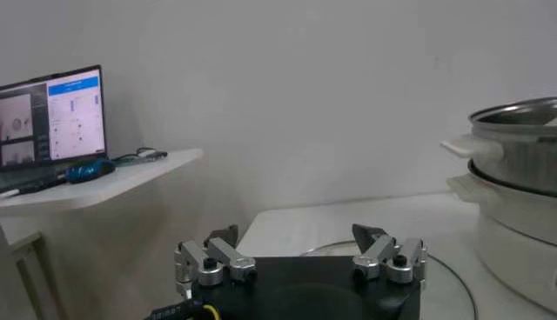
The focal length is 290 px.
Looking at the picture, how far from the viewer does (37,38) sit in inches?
31.74

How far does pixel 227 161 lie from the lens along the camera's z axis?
2.598 ft

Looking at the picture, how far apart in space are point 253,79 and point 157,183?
42.0 cm

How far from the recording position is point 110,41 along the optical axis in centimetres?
77.1

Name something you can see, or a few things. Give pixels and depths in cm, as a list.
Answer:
- laptop (51, 116): 75.0 cm

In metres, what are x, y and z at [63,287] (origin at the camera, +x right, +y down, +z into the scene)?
(-0.774, 0.442, 1.003)

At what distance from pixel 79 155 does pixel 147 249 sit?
1.173 ft

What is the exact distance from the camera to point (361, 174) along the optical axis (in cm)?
73.8

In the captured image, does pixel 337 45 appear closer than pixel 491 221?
No

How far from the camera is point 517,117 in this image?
0.46m

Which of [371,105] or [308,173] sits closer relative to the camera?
[371,105]

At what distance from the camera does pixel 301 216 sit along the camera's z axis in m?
0.71

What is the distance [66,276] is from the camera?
990mm

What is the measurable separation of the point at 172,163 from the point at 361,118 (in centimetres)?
45.0

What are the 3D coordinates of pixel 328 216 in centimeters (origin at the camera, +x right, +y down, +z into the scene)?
(11.4, 12.9, 69.1)

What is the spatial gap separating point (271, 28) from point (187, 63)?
24.0 centimetres

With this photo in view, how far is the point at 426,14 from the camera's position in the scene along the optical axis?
62.8 cm
